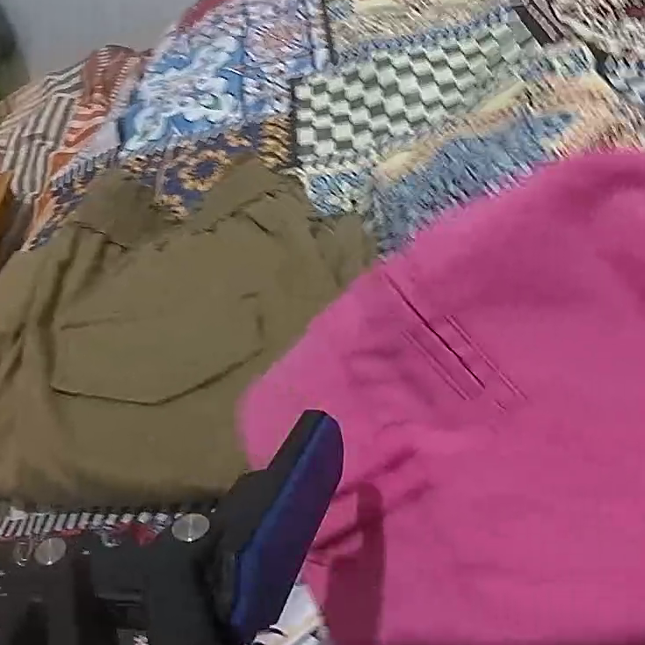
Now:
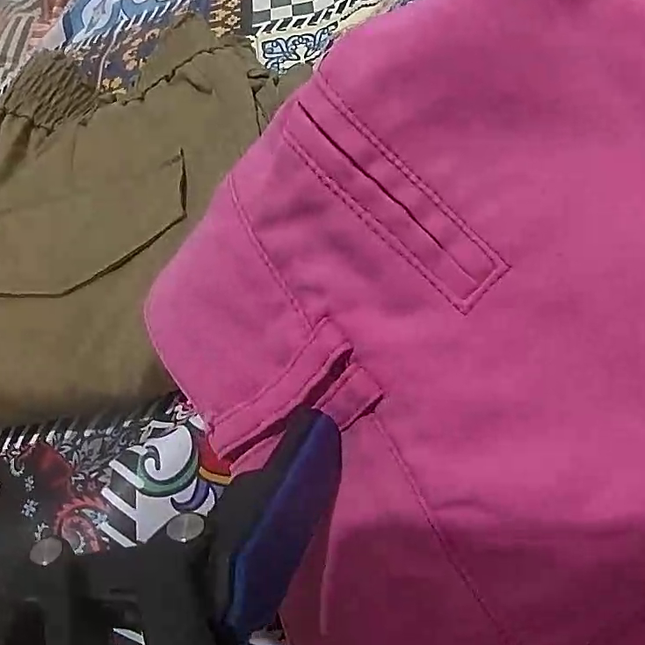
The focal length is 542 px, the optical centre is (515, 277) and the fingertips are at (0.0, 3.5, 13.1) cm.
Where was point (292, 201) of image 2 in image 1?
[376, 346]
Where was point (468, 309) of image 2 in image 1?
[499, 429]
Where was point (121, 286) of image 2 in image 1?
[210, 401]
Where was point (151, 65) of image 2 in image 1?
[214, 195]
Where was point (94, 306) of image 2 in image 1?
[187, 416]
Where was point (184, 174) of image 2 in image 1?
[261, 310]
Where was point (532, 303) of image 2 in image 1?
[549, 426]
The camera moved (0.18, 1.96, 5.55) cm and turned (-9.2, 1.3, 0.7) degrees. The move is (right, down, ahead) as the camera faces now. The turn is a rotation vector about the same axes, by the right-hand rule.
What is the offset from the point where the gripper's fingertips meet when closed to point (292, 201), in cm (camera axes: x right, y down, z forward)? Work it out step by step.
Match in image 1: (376, 346)
Lens distortion: too large to triangulate
Depth ≈ 11.1 cm
Right of the camera ≈ -4.9 cm
Down from the camera ≈ -1.7 cm
From the fingertips = (right, down, depth) - fingertips = (-4.9, -1.7, 11.1) - (0.0, 3.5, 13.1) = (-4.9, -5.2, -2.0) cm
Between the fingers? no
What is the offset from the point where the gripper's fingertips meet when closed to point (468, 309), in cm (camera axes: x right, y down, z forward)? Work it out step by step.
Match in image 1: (499, 429)
Lens distortion: too large to triangulate
Depth ≈ 11.1 cm
Right of the camera = (x - centre x) × depth / focal length = (468 - 515) × 11.1 / 542 = -1.0 cm
Down from the camera = (y - centre y) × depth / focal length = (309 - 277) × 11.1 / 542 = 0.7 cm
From the fingertips = (right, down, depth) - fingertips = (-1.0, 0.7, 11.1) - (0.0, 3.5, 13.1) = (-1.0, -2.8, -2.0) cm
Between the fingers? no
